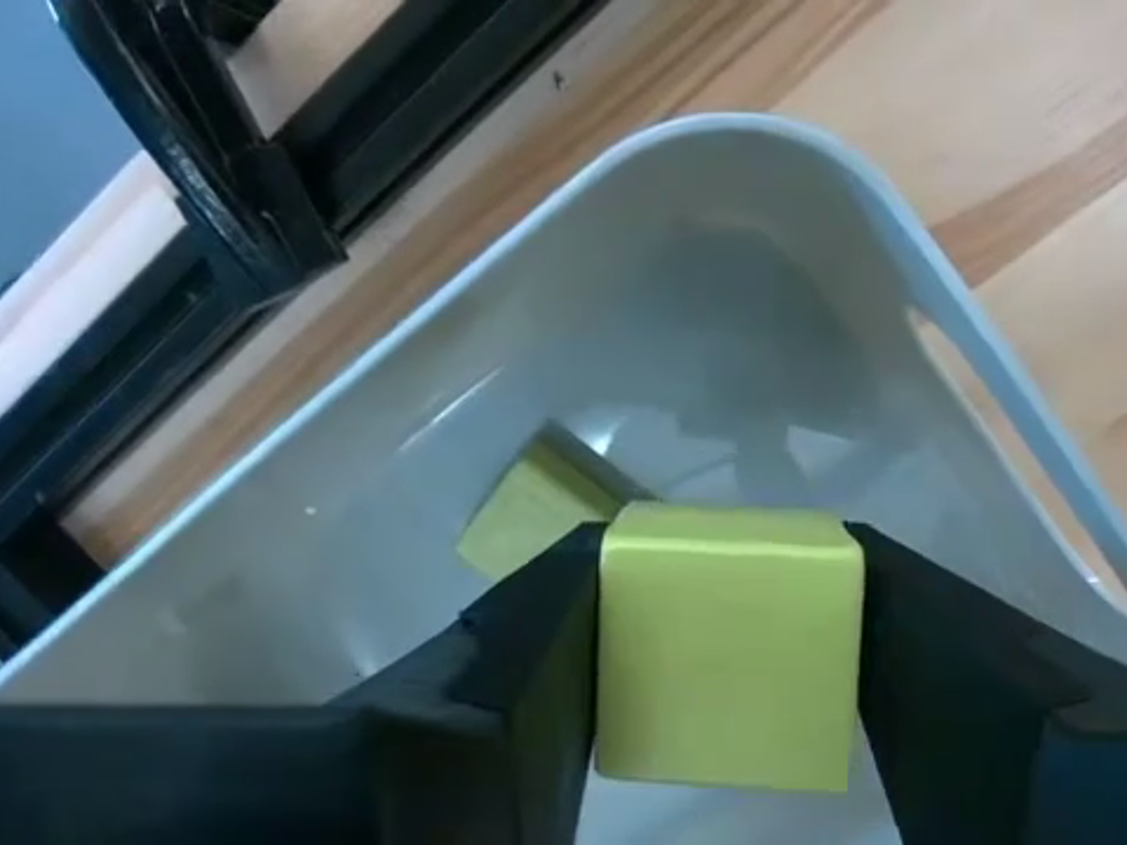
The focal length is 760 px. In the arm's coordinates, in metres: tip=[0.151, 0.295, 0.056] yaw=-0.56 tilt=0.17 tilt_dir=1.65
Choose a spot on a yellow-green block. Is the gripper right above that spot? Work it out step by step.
Yellow-green block: pixel (731, 590)
Going straight down, the gripper lands at: (735, 562)
Gap right in the picture ~ 0.000 m
Gap up in the picture ~ 0.006 m (measured in the arm's xy plane; from this camera angle, the point appears below the landing spot)
Picture right, in the arm's axes = (cos(yaw), sin(yaw)) = (cos(-0.56), sin(-0.56)) = (0.847, -0.531)
Picture up, in the arm's axes = (-sin(yaw), cos(yaw)) = (0.531, 0.847)
Move = gap right * picture right + gap up * picture up = 0.000 * (0.847, -0.531) + 0.006 * (0.531, 0.847) = (0.003, 0.005) m
Target = tip + move = (0.151, 0.295) + (0.003, 0.005) = (0.154, 0.300) m
Distance to move = sqrt(0.003**2 + 0.005**2) = 0.006 m
Lined up (within 0.02 m)? 0.006 < 0.02, so yes
